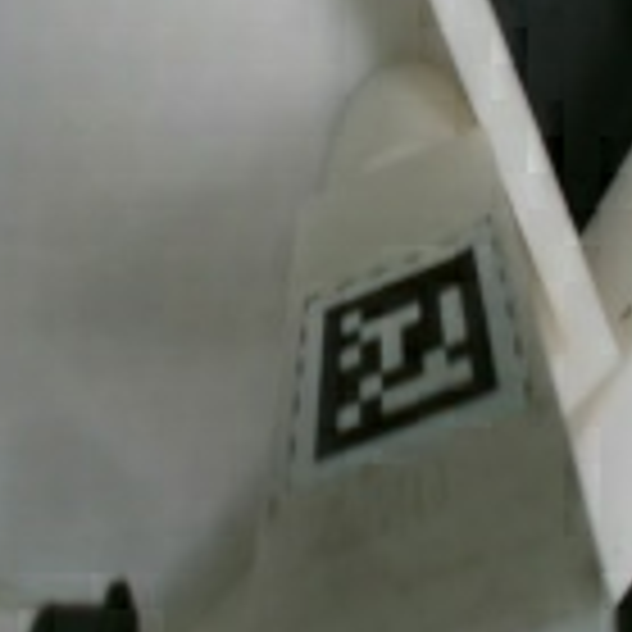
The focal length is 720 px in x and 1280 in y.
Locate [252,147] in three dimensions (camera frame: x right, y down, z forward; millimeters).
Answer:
(-12, -18, 138)

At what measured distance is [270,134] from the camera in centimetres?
13.8

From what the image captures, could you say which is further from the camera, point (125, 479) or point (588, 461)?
point (125, 479)

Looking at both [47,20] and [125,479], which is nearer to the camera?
[47,20]

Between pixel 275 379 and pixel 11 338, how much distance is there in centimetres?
5.2

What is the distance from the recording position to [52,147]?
14.1cm

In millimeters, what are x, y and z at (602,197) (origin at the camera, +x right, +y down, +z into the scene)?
(55, -13, 134)

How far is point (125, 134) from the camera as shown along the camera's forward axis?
0.458ft

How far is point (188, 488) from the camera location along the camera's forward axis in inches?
6.24

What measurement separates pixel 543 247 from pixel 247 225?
5.8cm

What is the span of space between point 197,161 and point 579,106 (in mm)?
73

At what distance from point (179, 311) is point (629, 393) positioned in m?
0.09

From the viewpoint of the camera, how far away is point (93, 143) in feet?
0.46

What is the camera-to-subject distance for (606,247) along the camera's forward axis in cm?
12.7

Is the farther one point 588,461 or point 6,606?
point 6,606

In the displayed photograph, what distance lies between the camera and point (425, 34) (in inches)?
5.14

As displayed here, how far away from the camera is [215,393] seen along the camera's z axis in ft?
0.50

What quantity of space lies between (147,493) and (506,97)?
93mm

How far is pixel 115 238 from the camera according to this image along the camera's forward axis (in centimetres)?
14.5

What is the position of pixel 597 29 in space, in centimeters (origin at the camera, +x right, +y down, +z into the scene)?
(5.1, -2.9, 12.6)
